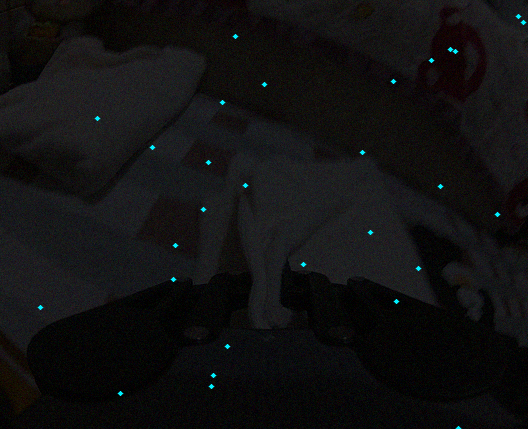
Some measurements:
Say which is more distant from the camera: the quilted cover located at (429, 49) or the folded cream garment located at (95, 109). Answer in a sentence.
The quilted cover is further away.
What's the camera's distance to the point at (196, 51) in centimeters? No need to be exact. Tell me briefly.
About 44 centimeters from the camera.
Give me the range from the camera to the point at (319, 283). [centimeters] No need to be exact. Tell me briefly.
Estimated at 9 centimeters.
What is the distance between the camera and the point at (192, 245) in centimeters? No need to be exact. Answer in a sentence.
I'd say 25 centimeters.
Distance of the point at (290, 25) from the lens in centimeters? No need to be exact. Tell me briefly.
Looks like 38 centimeters.
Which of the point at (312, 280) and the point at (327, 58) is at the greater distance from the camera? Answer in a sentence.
The point at (327, 58) is further away.
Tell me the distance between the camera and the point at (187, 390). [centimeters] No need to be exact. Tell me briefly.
Somewhere near 4 centimeters.
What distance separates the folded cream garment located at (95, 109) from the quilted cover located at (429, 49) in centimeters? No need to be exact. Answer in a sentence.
That's roughly 61 centimeters.
